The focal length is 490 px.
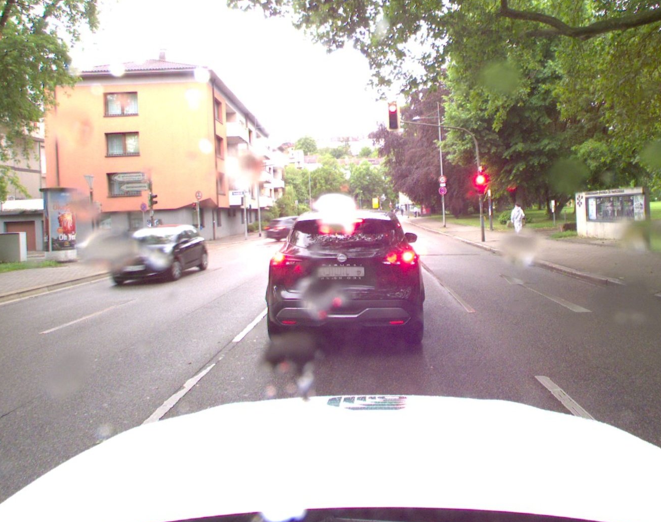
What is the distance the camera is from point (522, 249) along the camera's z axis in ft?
56.1

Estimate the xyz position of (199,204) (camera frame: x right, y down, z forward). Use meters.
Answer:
(-9.15, -4.03, 34.82)

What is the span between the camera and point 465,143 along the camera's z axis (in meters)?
30.9

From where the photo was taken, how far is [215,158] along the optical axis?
35646 mm

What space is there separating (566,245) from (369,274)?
14.1 metres

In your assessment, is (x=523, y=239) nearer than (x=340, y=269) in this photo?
No

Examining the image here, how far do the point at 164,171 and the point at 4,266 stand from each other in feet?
59.3

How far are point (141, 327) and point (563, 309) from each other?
248 inches

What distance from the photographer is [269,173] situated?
57.2m

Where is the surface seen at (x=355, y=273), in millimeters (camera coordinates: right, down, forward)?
(282, 115, 5287)

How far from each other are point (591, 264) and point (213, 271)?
1034 cm

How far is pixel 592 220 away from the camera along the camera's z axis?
18710 mm

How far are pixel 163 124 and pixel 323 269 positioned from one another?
106ft

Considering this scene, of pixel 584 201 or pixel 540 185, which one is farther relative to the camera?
pixel 540 185

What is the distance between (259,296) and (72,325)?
304cm

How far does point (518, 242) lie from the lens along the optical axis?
20.0 m

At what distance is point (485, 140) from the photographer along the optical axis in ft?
103

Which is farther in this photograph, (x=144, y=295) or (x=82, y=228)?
(x=82, y=228)

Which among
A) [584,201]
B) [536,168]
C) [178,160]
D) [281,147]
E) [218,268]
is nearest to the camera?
[218,268]

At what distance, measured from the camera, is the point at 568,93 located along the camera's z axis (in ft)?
43.2

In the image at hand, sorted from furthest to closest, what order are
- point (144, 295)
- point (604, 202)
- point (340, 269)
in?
1. point (604, 202)
2. point (144, 295)
3. point (340, 269)

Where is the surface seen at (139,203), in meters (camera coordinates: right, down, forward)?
(-13.17, -4.05, 34.46)

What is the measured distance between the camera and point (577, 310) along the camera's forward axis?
737 centimetres
